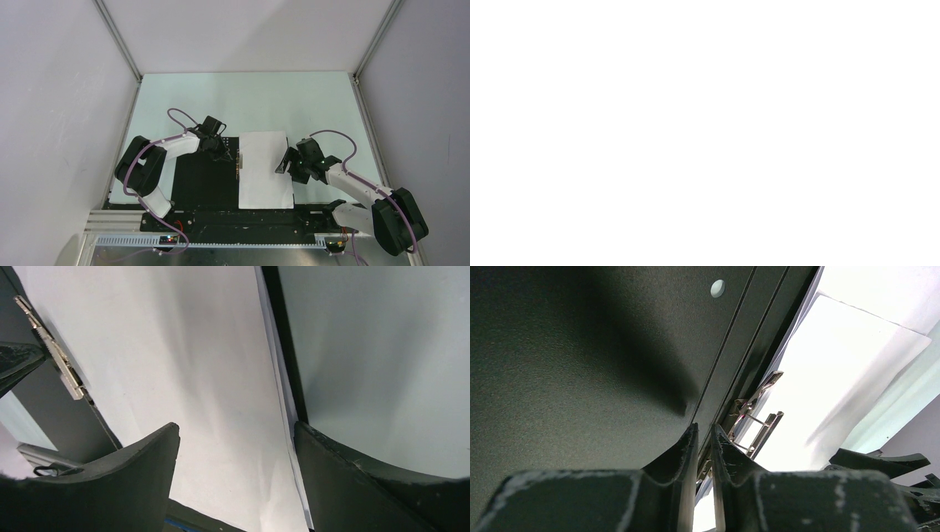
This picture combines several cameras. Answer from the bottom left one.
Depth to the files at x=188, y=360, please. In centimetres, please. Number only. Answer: 16.6
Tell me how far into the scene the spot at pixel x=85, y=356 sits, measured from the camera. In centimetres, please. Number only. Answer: 22.6
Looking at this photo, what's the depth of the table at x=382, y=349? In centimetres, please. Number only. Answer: 10.7
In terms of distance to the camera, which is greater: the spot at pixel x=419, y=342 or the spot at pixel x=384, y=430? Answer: spot at pixel x=384, y=430
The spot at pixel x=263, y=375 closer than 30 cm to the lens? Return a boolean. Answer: true
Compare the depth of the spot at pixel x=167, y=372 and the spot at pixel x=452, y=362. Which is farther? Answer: spot at pixel x=167, y=372
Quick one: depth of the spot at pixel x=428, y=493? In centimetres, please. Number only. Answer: 4.6
